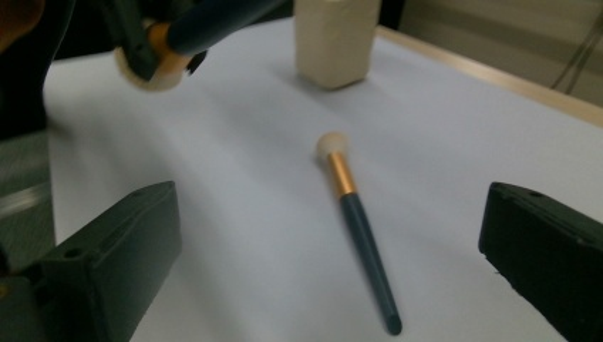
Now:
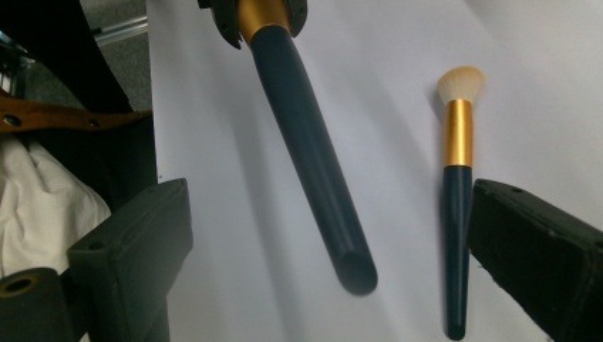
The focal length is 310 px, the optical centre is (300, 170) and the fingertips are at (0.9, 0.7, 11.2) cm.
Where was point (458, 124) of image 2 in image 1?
[338, 167]
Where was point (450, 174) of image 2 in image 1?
[345, 201]
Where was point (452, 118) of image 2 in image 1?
[333, 165]
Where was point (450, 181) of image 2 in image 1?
[346, 206]
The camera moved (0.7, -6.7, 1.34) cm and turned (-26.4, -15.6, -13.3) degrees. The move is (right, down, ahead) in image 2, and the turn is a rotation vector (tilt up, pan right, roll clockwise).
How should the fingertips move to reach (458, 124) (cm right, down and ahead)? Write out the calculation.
Match in image 1: (338, 167)
Lens distortion: small
Without the rotation = (338, 167) rotated by (26.4, 15.6, 13.3) degrees = (459, 29)
Disparity in y = 29 − 124 = -95 px
Pixels from centre = 29 − 170 = -141 px
Depth = (focal length × move down − pixels from centre × move ahead) ÷ disparity = (310 × (-6.7) − (-141) × 1.34) ÷ (-95) = (-2077 − (-188.94)) ÷ (-95) = -1888.06 ÷ (-95) = 19.9 cm
Right of the camera = (x − centre x) × depth ÷ focal length = (458 − 300) × 19.9 ÷ 310 = 10.1 cm
Down from the camera = (y − centre y) × depth ÷ focal length = (124 − 170) × 19.9 ÷ 310 = -3.0 cm
Offset = (right, down, depth) − fingertips = (10.1, -3.0, 19.9) − (0.9, 0.7, 11.2) = (9.2, -3.7, 8.7) cm
If I closed now, would that point be between the fingertips? no
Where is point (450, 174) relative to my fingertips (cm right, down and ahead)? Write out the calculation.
Match in image 1: (345, 201)
Lens distortion: small
Without the rotation = (345, 201) rotated by (26.4, 15.6, 13.3) degrees = (452, 72)
Disparity in y = 72 − 174 = -102 px
Pixels from centre = 72 − 170 = -98 px
Depth = (focal length × move down − pixels from centre × move ahead) ÷ disparity = (310 × (-6.7) − (-98) × 1.34) ÷ (-102) = (-2077 − (-131.32)) ÷ (-102) = -1945.68 ÷ (-102) = 19.1 cm
Right of the camera = (x − centre x) × depth ÷ focal length = (450 − 300) × 19.1 ÷ 310 = 9.2 cm
Down from the camera = (y − centre y) × depth ÷ focal length = (174 − 170) × 19.1 ÷ 310 = 0.2 cm
Offset = (right, down, depth) − fingertips = (9.2, 0.2, 19.1) − (0.9, 0.7, 11.2) = (8.3, -0.5, 7.9) cm
If I closed now, would that point be between the fingertips? no
